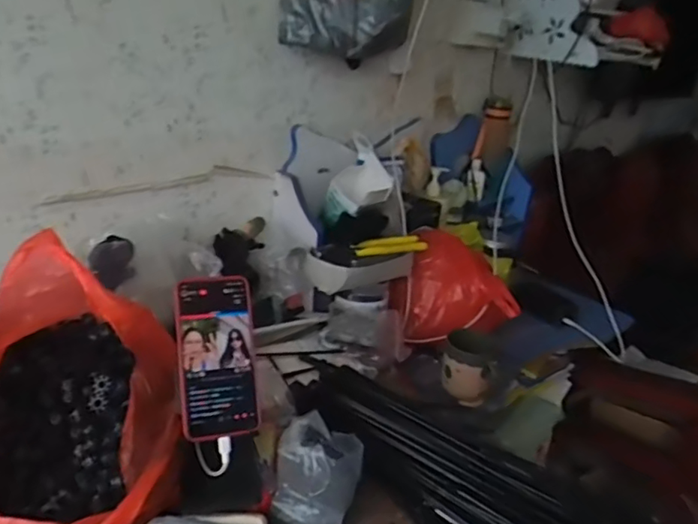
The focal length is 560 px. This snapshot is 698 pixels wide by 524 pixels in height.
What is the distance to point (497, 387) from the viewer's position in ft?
2.927

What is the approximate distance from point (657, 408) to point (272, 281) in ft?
3.518

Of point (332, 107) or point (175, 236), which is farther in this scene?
point (332, 107)

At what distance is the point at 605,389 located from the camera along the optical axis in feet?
4.939

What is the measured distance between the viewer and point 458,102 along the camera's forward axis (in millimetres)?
1275

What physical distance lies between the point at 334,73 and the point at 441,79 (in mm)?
303

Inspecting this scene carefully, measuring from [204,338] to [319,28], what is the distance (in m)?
0.542

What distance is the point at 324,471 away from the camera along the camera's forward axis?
1.891ft

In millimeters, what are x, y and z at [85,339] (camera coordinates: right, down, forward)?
(-290, 85, 620)

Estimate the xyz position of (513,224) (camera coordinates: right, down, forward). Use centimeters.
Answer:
(41.6, -9.4, 142.7)

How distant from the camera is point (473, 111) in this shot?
131.5 cm

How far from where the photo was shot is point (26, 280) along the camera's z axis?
575mm

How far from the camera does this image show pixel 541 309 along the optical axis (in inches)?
52.10

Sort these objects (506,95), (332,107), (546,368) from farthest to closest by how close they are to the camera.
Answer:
(506,95), (546,368), (332,107)

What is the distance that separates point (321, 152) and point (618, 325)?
2.483ft

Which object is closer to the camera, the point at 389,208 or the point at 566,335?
the point at 389,208

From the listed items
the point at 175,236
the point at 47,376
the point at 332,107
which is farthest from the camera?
the point at 332,107

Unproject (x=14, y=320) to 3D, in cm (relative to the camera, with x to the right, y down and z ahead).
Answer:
(-34.4, 6.1, 58.2)

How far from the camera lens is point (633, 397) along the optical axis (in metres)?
1.447

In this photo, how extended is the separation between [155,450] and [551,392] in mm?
935

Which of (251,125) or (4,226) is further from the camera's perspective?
(251,125)

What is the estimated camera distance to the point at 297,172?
41.29 inches

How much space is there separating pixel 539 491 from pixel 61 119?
0.744 metres
